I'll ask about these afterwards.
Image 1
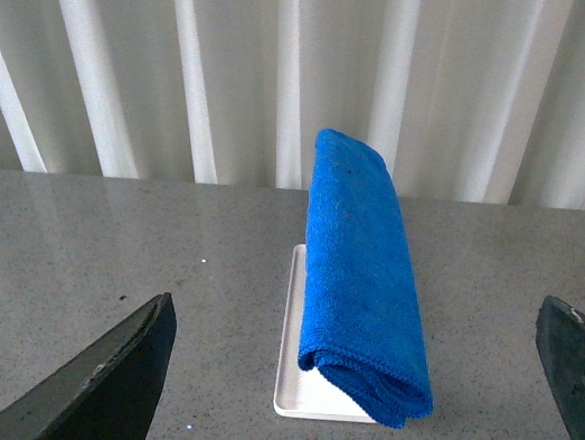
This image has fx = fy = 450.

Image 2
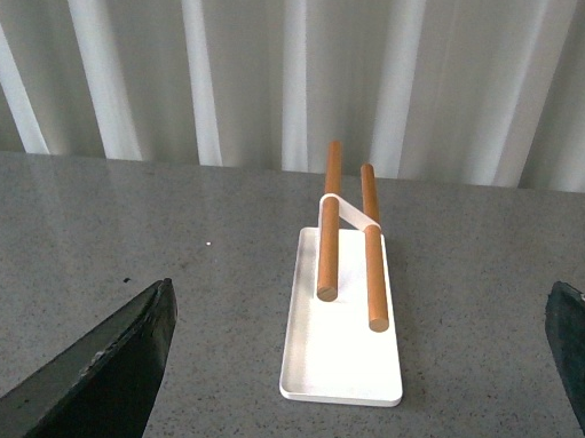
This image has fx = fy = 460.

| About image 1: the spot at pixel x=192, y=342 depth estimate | 45.6 centimeters. |
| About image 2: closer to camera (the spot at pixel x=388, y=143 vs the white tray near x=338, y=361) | The white tray near x=338, y=361. |
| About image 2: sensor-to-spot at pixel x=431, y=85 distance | 64.2 centimeters. |
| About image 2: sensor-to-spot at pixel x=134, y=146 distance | 75.0 centimeters. |
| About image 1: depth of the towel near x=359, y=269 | 33.8 centimeters. |
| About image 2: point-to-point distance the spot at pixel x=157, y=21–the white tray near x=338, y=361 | 54.0 centimeters. |
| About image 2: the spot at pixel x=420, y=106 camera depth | 66.0 centimeters. |
